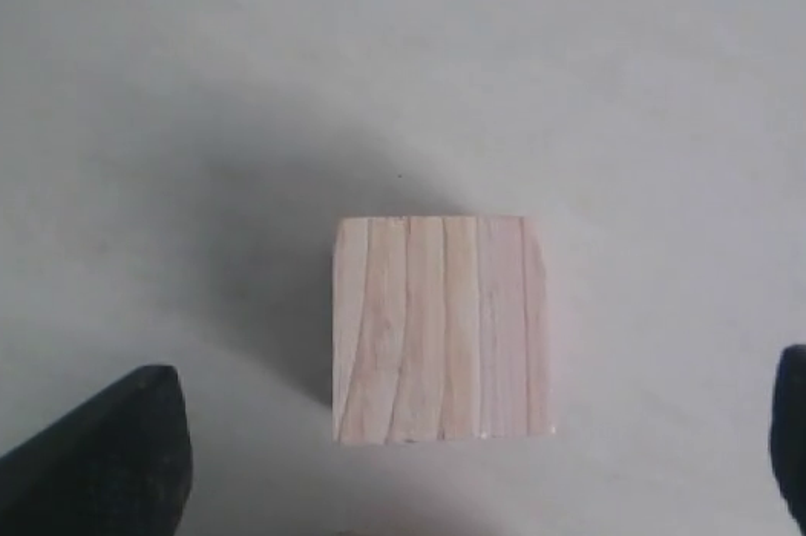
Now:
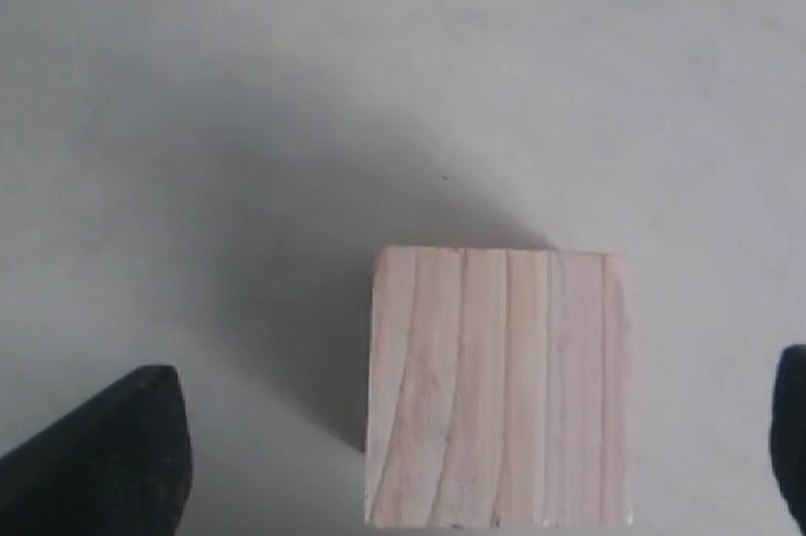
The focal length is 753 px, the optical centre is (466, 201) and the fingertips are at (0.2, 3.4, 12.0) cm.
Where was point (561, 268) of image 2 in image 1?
[488, 230]
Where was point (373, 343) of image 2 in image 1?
[335, 298]
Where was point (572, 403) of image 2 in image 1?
[500, 336]
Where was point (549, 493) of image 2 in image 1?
[484, 411]
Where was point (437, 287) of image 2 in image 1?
[386, 249]
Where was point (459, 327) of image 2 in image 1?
[406, 281]
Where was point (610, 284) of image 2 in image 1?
[528, 240]
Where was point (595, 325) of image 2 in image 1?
[517, 273]
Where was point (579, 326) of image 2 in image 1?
[504, 275]
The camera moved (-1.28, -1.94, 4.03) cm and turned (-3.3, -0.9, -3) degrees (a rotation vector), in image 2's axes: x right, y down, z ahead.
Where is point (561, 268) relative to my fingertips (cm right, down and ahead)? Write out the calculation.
In image 1: (488, 230)
Lens distortion: small
Corrected for the turn = (488, 230) rotated by (3.3, 0.9, 3) degrees = (499, 188)
Disparity in y = 188 - 268 = -80 px
Pixels from centre = 188 - 201 = -13 px
Depth = (focal length · move down - pixels from centre · move ahead) / disparity = (753 · (-1.94) - (-13) · 4.03) / (-80) = (-1460.82 - (-52.39)) / (-80) = -1408.43 / (-80) = 17.6 cm
Right of the camera = (x - centre x) · depth / focal length = (561 - 466) · 17.6 / 753 = 2.2 cm
Down from the camera = (y - centre y) · depth / focal length = (268 - 201) · 17.6 / 753 = 1.6 cm
Offset = (right, down, depth) - fingertips = (2.2, 1.6, 17.6) - (0.2, 3.4, 12.0) = (2.0, -1.8, 5.6) cm
Is that point where the fingertips would close? no
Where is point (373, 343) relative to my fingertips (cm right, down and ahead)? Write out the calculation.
In image 1: (335, 298)
Lens distortion: small
Corrected for the turn = (335, 298) rotated by (3.3, 0.9, 3) degrees = (344, 247)
Disparity in y = 247 - 343 = -96 px
Pixels from centre = 247 - 201 = 46 px
Depth = (focal length · move down - pixels from centre · move ahead) / disparity = (753 · (-1.94) - 46 · 4.03) / (-96) = (-1460.82 - 185.38) / (-96) = -1646.2 / (-96) = 17.1 cm
Right of the camera = (x - centre x) · depth / focal length = (373 - 466) · 17.1 / 753 = -2.1 cm
Down from the camera = (y - centre y) · depth / focal length = (343 - 201) · 17.1 / 753 = 3.2 cm
Offset = (right, down, depth) - fingertips = (-2.1, 3.2, 17.1) - (0.2, 3.4, 12.0) = (-2.3, -0.2, 5.1) cm
Is that point where the fingertips would close? no
